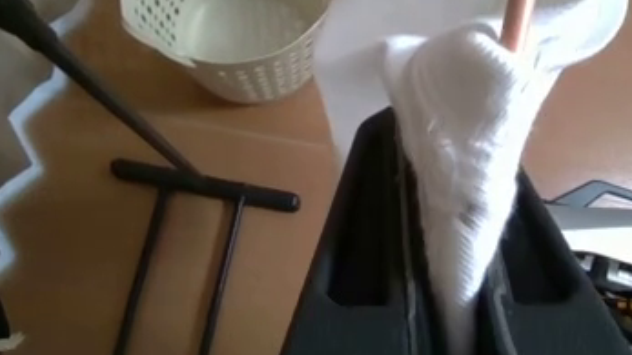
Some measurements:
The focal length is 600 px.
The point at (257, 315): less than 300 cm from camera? yes
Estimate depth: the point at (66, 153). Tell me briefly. Roughly 135 cm from the viewpoint.
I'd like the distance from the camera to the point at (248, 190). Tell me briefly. 128 cm from the camera.
